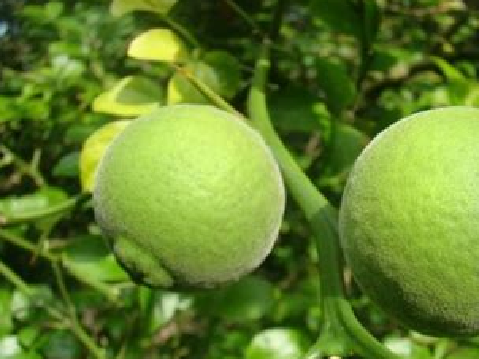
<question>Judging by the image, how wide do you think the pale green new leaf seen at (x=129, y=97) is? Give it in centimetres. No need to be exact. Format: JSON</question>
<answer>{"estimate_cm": 1}</answer>
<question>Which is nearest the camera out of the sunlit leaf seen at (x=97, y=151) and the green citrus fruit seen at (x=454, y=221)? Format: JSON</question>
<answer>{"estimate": "green citrus fruit"}</answer>
